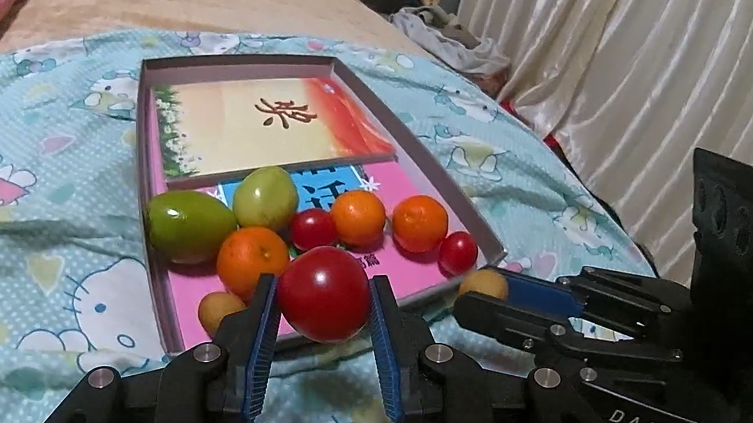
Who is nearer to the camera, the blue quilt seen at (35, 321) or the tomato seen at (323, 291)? the tomato
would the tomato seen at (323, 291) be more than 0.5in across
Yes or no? yes
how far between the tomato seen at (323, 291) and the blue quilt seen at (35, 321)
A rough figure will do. about 18cm
